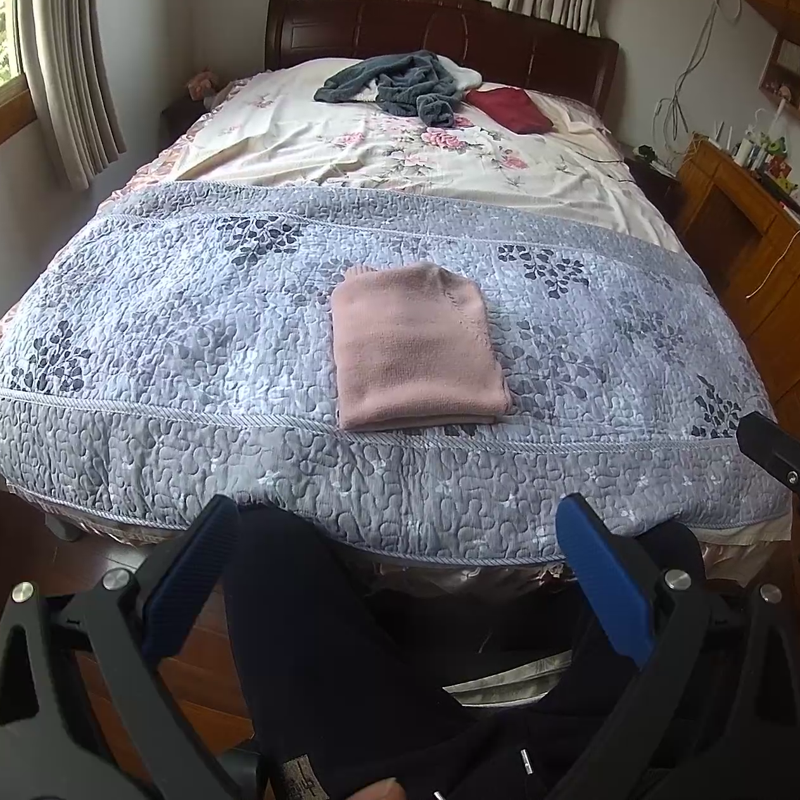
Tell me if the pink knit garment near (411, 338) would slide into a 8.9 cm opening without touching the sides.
no
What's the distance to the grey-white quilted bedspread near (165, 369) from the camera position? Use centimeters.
49.0
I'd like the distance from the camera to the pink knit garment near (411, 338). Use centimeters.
52.0
